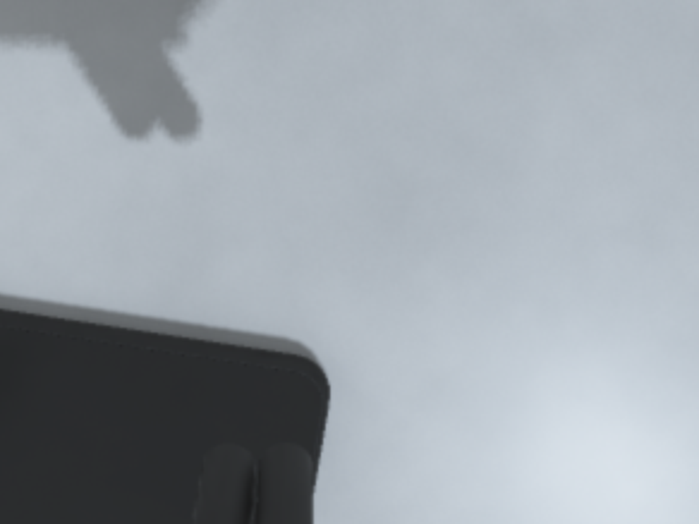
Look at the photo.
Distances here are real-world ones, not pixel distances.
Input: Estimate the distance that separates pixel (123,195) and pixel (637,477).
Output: 16cm
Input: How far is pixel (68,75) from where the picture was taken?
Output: 21cm
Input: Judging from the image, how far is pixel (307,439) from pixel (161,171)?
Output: 8cm
